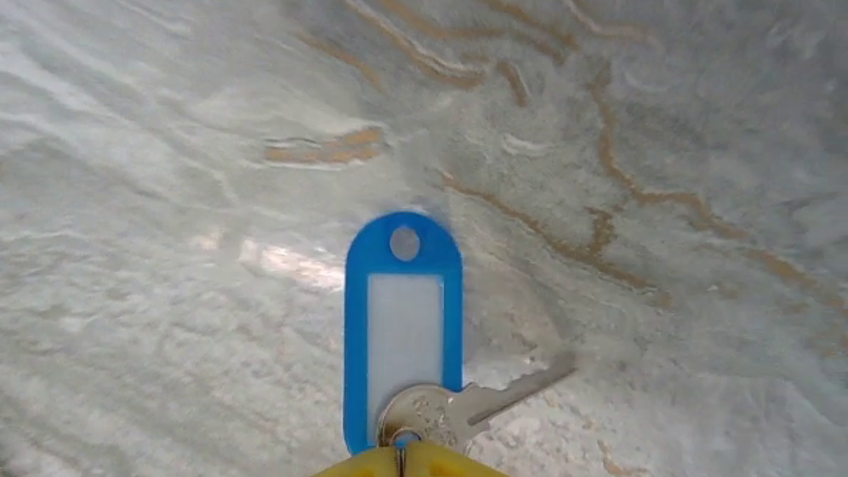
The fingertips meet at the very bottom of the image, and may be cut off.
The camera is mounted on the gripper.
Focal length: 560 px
Query: Give me the range from the camera to the blue key. Use m.
Result: 0.110
Query: What planar move lines the claw up with the blue key, no forward motion? Use m. Count left and down as positive.
Result: -0.001, -0.016
